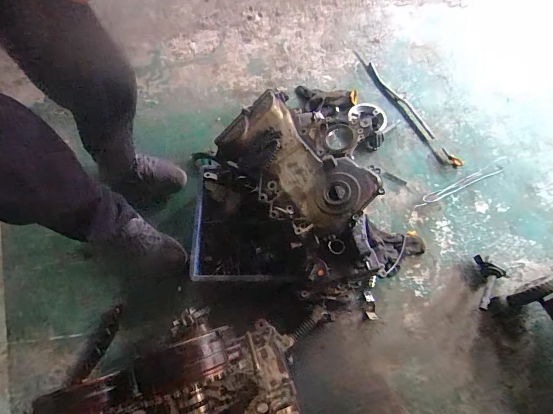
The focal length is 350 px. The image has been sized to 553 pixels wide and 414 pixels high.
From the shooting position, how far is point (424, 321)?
0.898m

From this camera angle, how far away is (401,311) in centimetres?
90.6

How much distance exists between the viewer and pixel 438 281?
92.7 centimetres

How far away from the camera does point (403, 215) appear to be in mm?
990

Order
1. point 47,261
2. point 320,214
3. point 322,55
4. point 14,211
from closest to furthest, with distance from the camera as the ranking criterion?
point 14,211, point 320,214, point 47,261, point 322,55

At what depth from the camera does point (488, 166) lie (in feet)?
3.297

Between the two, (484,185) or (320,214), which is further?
(484,185)

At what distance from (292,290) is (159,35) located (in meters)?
1.046

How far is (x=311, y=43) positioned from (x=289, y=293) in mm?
927

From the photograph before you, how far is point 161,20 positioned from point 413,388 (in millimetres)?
1440

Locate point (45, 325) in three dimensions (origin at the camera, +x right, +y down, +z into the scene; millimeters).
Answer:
(-588, 301, 894)

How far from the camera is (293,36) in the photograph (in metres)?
1.309

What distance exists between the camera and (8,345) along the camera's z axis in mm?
870

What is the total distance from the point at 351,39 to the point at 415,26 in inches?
9.38

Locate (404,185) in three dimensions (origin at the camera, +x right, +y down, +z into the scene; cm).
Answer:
(36.8, -6.2, 102.7)

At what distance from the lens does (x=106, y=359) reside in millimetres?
853

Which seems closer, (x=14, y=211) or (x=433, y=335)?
(x=14, y=211)

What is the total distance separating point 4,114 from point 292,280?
2.176 ft

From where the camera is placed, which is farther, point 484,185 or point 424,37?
point 424,37

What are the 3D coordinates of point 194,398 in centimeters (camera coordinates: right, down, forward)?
(-7.6, 17.7, 32.9)

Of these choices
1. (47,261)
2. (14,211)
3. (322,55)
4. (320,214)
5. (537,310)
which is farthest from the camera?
(322,55)

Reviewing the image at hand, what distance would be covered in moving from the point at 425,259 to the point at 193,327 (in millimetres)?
608

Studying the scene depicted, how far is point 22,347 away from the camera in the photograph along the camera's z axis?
34.21 inches
